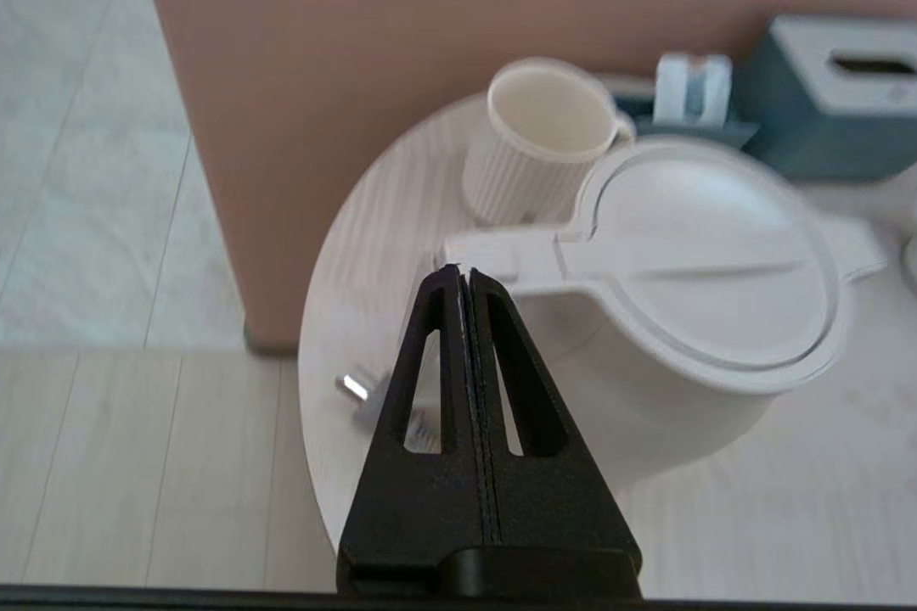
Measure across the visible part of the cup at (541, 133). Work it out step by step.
Actual size ≈ 13.0 cm
Edges: (475, 215), (591, 74)
Size in the image = √((591 - 475)² + (215 - 74)²) = 183 px
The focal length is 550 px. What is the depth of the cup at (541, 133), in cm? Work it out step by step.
Depth = focal length · actual size / size in the image = 550 · 13.0 / 183 = 39.1 cm
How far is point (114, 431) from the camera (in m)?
1.078
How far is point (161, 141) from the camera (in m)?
1.429
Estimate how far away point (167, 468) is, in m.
1.061
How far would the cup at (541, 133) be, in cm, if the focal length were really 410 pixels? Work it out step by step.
Depth = focal length · actual size / size in the image = 410 · 13.0 / 183 = 29.1 cm
